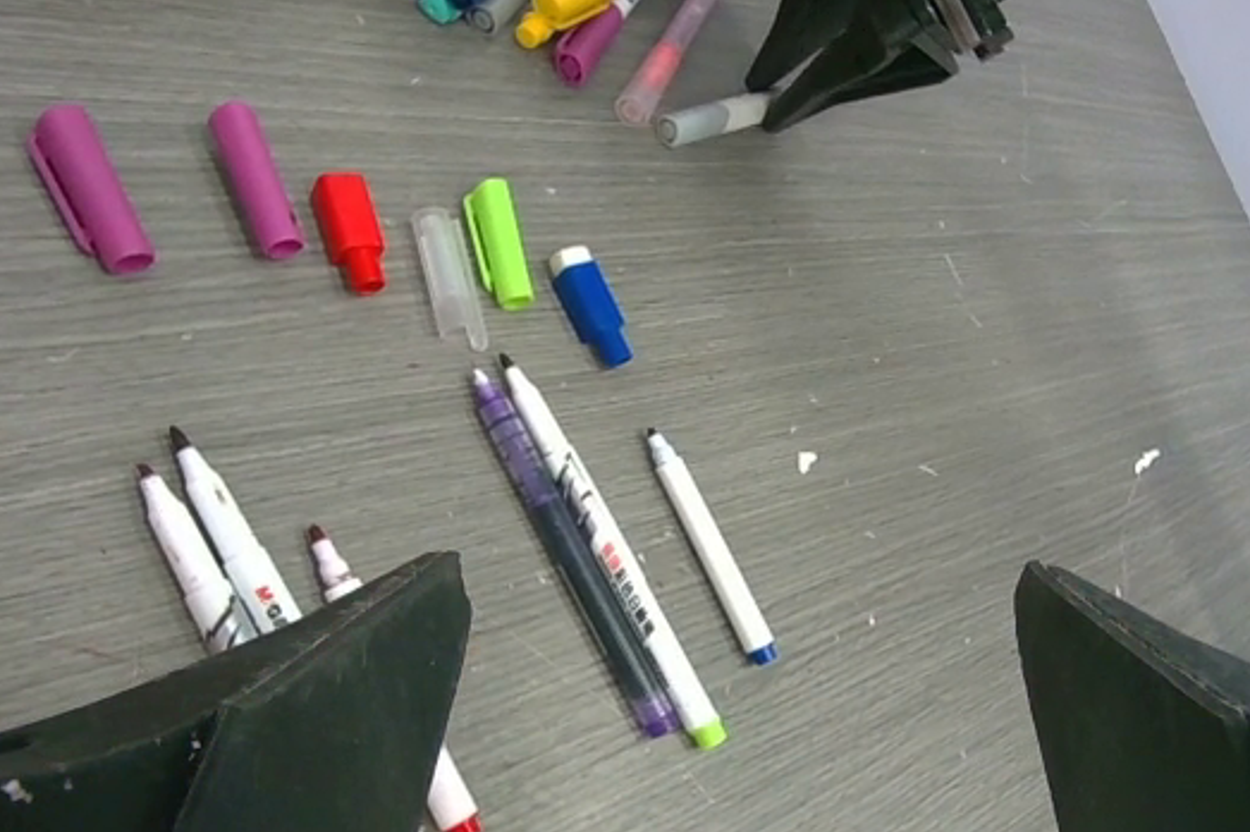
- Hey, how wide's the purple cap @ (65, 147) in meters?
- 0.016 m
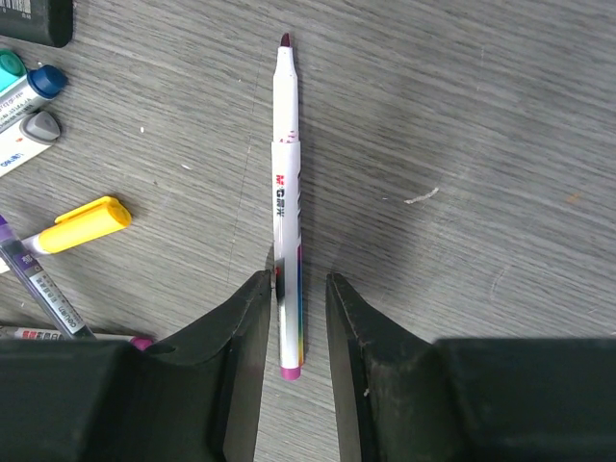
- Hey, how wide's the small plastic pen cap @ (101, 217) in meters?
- 0.015 m
